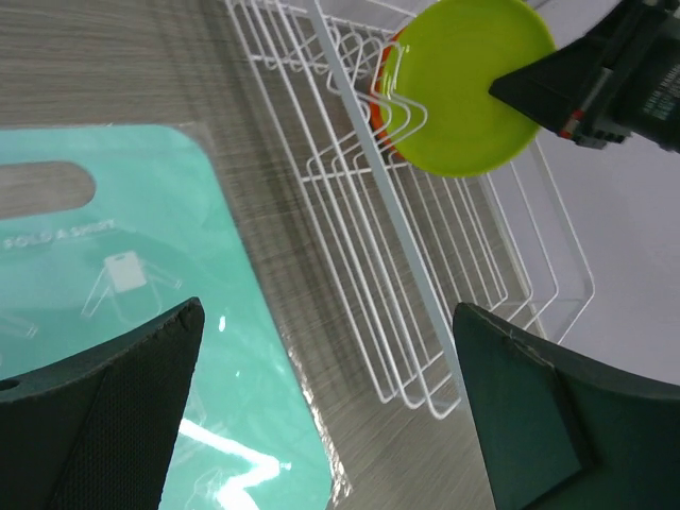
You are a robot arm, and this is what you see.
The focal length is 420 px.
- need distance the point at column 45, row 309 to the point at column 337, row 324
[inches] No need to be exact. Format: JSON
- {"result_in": 8}
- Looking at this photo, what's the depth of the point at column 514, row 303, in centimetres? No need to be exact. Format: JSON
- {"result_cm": 58}
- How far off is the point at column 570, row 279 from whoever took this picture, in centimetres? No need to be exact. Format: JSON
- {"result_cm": 66}
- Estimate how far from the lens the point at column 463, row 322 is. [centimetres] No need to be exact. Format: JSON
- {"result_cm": 14}
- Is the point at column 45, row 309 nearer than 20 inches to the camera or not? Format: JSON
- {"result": true}
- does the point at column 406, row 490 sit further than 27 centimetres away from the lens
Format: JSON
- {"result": true}
